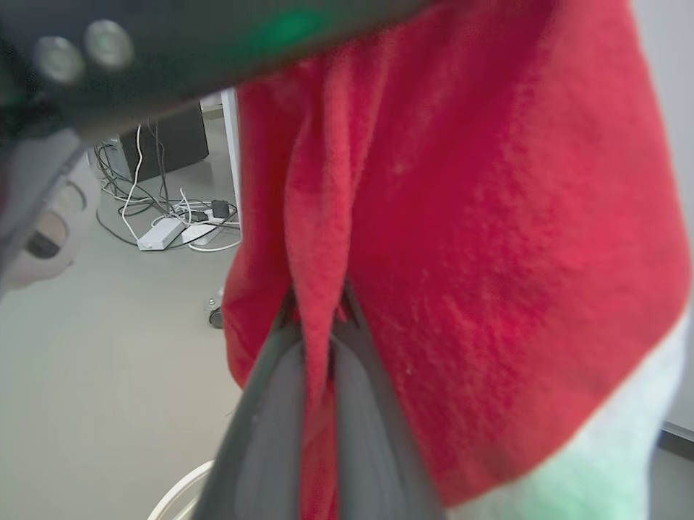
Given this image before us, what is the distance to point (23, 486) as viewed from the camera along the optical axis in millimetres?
499

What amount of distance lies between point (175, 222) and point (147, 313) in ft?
1.582

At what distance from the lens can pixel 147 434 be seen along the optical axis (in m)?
0.590

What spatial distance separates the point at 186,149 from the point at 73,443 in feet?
5.497

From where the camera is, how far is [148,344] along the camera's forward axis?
77.1 cm

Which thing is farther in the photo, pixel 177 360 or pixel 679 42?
pixel 177 360

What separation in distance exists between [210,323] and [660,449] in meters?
0.908

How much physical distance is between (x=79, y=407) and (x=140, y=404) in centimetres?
11.9

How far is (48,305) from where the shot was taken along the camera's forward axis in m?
0.872

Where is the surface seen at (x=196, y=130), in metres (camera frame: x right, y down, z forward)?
(-0.848, -0.734, 1.934)

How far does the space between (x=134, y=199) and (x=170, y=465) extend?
1.280 m

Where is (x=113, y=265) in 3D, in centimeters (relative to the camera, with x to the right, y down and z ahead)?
(-72.5, 1.7, 104.3)

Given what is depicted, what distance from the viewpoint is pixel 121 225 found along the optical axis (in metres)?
1.279

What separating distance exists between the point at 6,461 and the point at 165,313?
40.7 cm

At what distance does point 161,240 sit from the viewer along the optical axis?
114.2 centimetres

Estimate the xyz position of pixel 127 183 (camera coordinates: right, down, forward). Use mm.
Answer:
(-1043, -363, 1602)

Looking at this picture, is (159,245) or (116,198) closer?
(159,245)

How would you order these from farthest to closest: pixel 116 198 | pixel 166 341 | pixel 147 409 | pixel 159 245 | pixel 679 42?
1. pixel 116 198
2. pixel 159 245
3. pixel 166 341
4. pixel 147 409
5. pixel 679 42

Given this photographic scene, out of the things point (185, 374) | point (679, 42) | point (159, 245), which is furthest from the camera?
point (159, 245)

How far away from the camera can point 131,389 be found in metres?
0.668

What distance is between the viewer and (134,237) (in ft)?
3.950

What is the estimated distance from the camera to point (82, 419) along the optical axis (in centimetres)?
60.7
